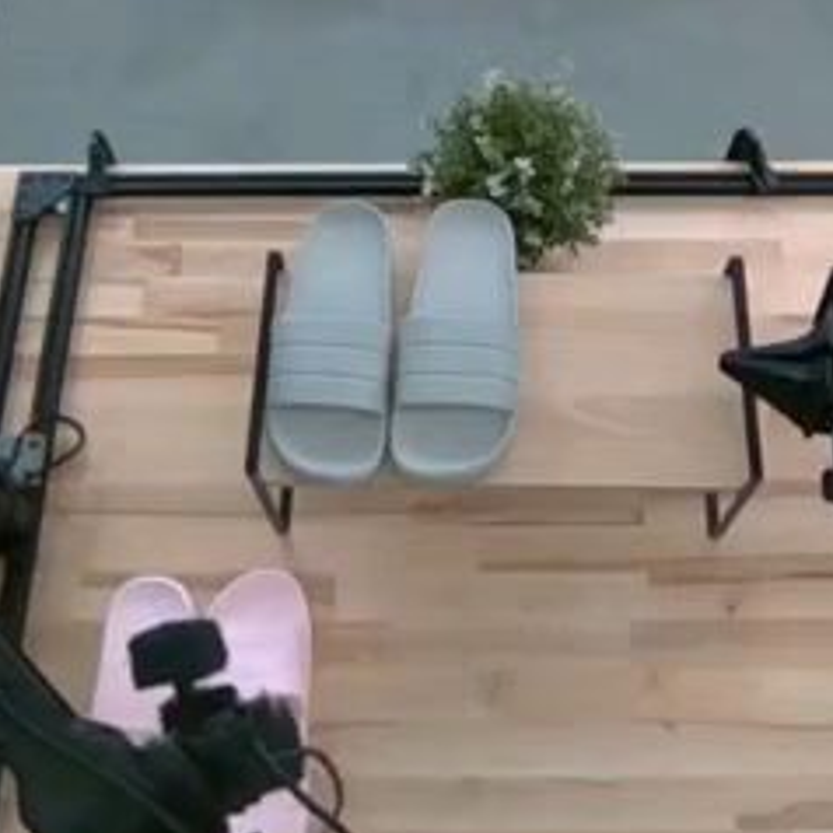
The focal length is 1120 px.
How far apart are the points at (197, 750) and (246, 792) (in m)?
0.044
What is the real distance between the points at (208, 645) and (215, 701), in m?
0.047
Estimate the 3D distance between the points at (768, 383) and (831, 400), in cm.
4.6
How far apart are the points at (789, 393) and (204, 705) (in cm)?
46.3
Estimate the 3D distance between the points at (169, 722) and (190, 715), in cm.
2.2
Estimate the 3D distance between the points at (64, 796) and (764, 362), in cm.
51.1
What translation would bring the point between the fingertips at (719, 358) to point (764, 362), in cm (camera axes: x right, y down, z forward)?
2.8, 0.2, -1.5
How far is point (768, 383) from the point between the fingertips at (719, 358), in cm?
3.8
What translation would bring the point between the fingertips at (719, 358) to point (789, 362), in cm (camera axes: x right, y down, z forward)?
4.4, 0.2, -1.9
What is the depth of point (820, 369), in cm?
74.6
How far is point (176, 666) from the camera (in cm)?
77.5
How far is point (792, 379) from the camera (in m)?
0.759
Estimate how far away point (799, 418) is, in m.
0.777
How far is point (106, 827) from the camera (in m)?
0.594
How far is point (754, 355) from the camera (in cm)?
78.0
